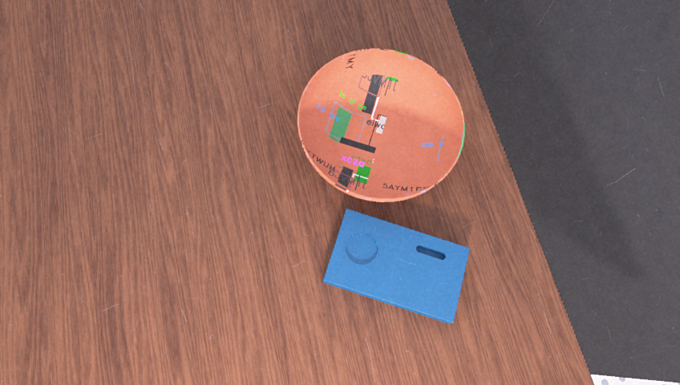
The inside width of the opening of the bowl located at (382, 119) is 23.0 cm.
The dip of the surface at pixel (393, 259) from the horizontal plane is 0 deg.
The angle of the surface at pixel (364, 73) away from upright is 40 deg.
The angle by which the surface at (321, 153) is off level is 40 deg.
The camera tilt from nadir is 19 deg.
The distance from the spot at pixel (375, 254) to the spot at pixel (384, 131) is 19.7 cm.
